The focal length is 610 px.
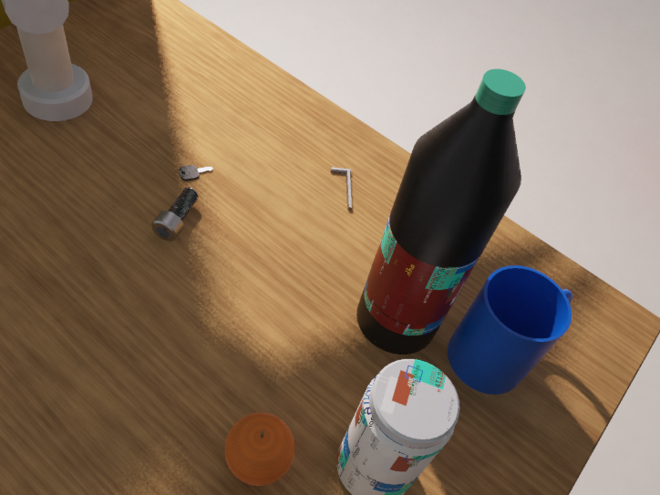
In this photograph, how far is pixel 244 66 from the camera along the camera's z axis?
35.19 inches

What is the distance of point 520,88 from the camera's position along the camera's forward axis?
16.54 inches

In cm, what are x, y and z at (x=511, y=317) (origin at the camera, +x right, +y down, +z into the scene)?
(19.1, 7.4, 64.6)

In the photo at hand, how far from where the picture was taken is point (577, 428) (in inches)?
24.24

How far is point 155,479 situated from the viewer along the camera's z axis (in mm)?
523

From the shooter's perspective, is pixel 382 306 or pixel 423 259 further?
pixel 382 306

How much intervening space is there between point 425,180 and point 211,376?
286 mm

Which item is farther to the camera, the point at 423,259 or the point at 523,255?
the point at 523,255

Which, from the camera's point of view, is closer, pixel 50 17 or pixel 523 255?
pixel 50 17

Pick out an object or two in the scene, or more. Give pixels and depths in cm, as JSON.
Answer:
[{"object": "mug", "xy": [499, 347], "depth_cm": 56.2}, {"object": "jar", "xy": [397, 430], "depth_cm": 42.5}, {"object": "key", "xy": [191, 171], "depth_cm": 74.6}, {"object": "bolt", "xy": [175, 216], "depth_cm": 66.6}]

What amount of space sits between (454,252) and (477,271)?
9.20 inches

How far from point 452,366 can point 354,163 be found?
30.2 centimetres

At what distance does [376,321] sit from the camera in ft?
2.003

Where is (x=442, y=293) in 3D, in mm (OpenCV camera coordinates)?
(101, 41, 549)

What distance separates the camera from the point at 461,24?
2.324 meters

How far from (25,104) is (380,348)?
0.531 m

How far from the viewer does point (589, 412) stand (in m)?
0.629

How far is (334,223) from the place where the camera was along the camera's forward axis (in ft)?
2.405
